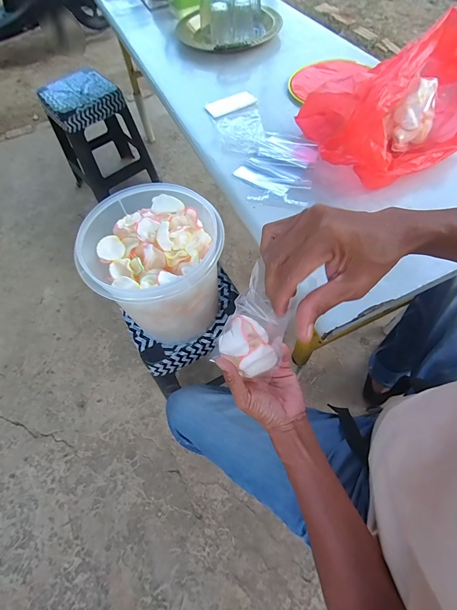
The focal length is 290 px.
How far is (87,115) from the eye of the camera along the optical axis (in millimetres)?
1185

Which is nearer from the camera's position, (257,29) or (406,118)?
(406,118)

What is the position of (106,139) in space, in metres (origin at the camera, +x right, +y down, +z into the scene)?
(-0.658, -0.893, 1.553)

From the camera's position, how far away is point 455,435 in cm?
27.4

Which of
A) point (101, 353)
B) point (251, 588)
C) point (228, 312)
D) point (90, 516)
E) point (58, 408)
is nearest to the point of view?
point (228, 312)

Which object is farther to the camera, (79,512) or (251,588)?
(79,512)

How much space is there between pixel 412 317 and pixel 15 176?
6.824 feet

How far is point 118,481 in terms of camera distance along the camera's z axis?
3.054 ft

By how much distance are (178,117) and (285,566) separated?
1.274 metres

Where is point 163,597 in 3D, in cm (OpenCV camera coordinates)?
(-18.2, 81.3, 80.2)

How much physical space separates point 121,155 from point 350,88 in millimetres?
1511

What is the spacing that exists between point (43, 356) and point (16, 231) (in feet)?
2.503

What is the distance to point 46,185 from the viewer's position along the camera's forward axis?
1.587 m

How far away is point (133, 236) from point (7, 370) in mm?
958

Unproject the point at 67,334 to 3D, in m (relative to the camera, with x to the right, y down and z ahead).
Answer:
(-0.676, 0.122, 1.204)

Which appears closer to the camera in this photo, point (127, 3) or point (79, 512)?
point (79, 512)

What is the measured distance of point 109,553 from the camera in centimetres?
84.7

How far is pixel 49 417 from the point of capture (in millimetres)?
1028

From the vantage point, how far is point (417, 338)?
77.1cm

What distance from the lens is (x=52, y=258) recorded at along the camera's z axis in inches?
56.11

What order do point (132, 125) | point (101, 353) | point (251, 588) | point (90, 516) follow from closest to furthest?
point (251, 588)
point (90, 516)
point (101, 353)
point (132, 125)

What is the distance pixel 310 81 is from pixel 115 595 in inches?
59.03

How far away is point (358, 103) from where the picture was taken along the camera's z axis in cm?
53.2
